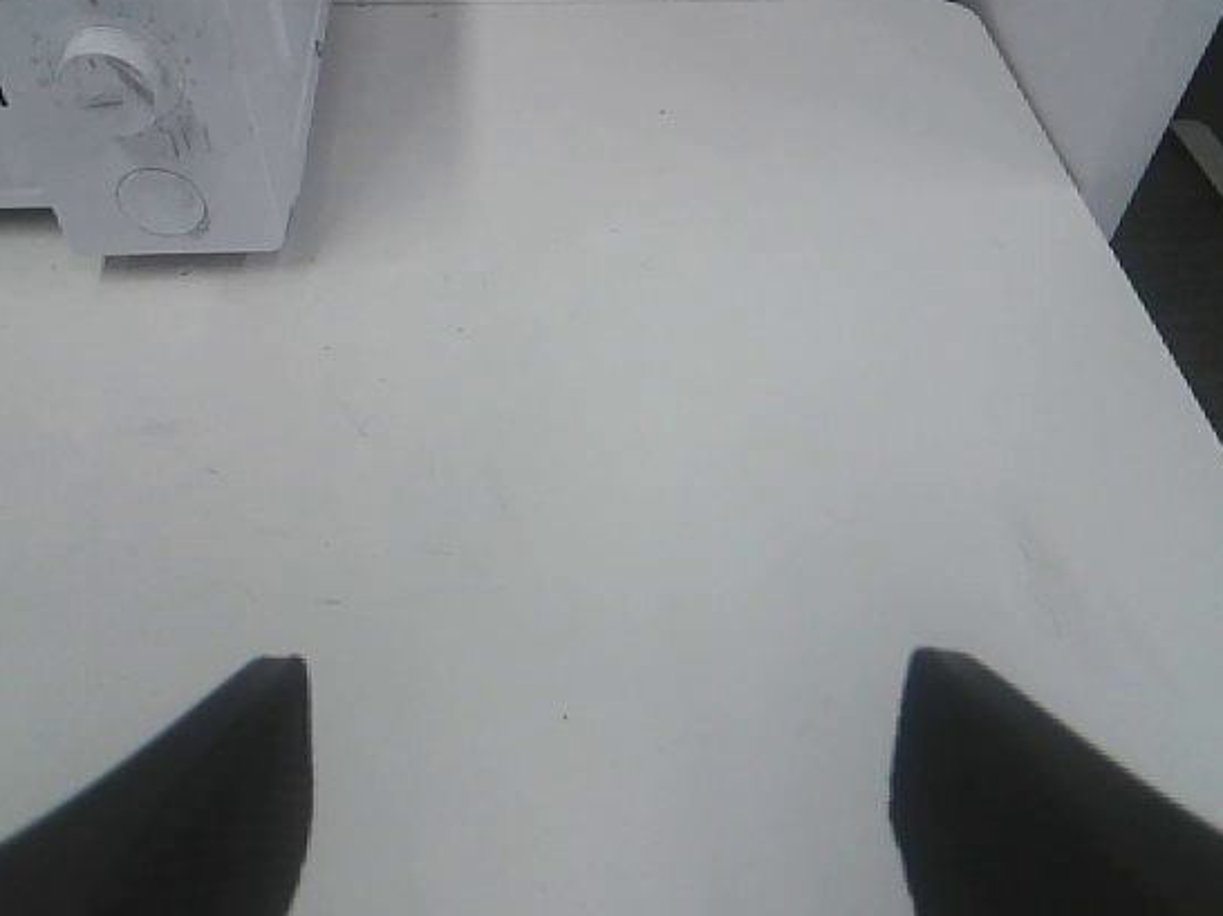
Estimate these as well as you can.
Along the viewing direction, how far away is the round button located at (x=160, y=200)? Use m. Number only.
0.482
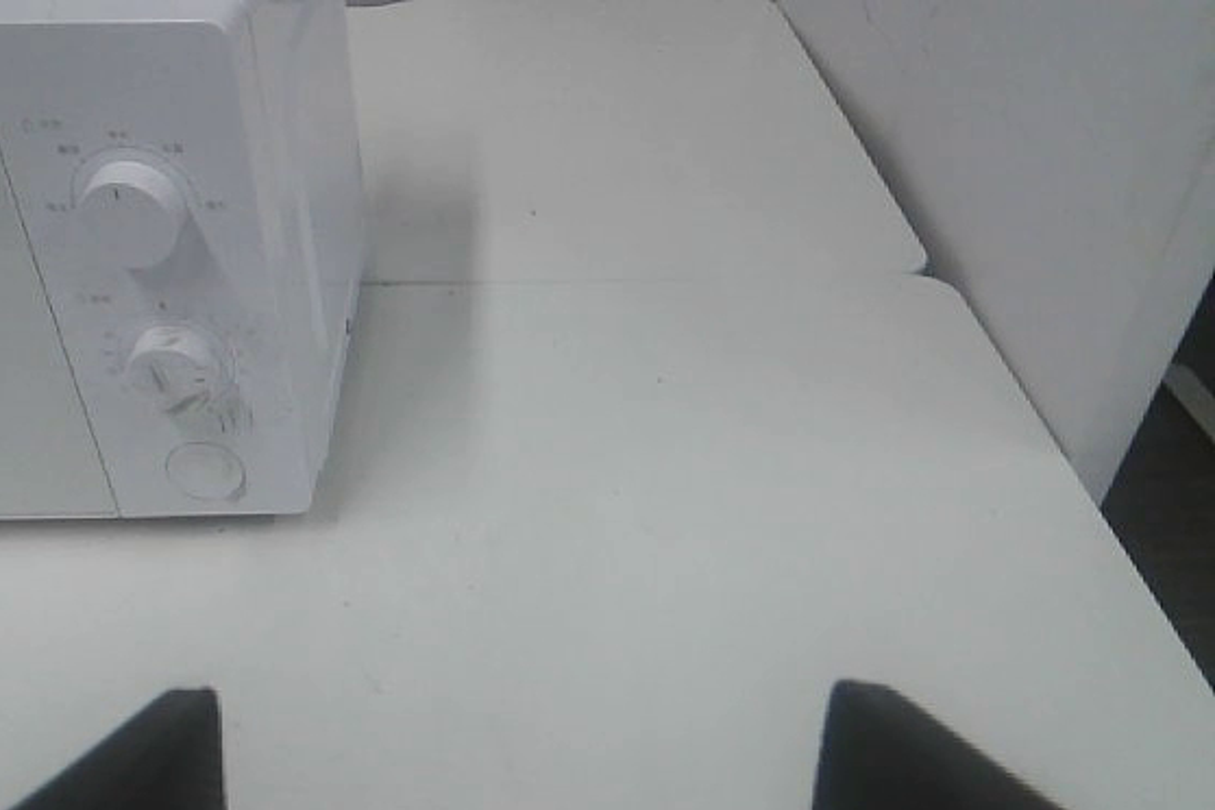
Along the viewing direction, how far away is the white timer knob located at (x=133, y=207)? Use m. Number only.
0.406
